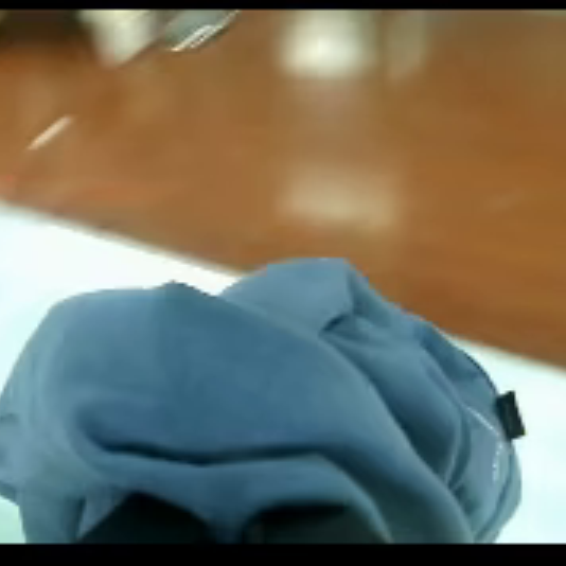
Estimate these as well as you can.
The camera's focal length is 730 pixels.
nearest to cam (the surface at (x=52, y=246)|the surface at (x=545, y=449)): The surface at (x=545, y=449).
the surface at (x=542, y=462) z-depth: 701 mm.
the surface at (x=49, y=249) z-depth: 975 mm.
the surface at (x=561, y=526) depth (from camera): 658 mm.
